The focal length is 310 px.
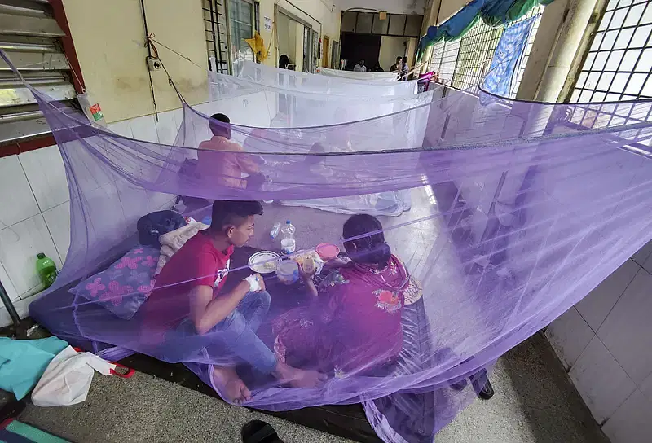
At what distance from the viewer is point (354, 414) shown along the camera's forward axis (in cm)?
114

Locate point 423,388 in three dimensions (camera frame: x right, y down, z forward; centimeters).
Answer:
(37, 63, 115)

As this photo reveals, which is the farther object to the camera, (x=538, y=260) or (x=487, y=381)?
(x=487, y=381)

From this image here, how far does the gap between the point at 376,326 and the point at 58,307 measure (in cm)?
142

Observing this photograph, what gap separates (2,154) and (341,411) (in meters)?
1.74

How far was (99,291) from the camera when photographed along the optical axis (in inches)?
53.8

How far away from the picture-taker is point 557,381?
1377 mm

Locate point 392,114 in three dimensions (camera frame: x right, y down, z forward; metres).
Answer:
(0.51, -0.82, 2.35)

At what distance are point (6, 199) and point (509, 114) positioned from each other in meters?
2.52

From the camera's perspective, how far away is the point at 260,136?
1.90 m

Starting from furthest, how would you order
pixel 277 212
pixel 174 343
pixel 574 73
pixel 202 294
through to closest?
pixel 574 73, pixel 277 212, pixel 174 343, pixel 202 294

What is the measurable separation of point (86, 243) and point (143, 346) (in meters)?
0.64

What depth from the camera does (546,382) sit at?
1.37 meters

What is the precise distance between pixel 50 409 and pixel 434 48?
8.29 metres

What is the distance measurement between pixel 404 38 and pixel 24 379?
10.7 metres

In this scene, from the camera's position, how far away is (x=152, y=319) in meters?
1.16

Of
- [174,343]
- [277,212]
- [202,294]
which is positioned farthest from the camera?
[277,212]

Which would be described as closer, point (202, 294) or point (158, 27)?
point (202, 294)

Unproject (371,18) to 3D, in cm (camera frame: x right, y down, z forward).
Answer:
(135, -607, 914)

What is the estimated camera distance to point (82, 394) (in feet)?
3.87

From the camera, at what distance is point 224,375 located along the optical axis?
1.21 metres

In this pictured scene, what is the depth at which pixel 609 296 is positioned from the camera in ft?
4.11
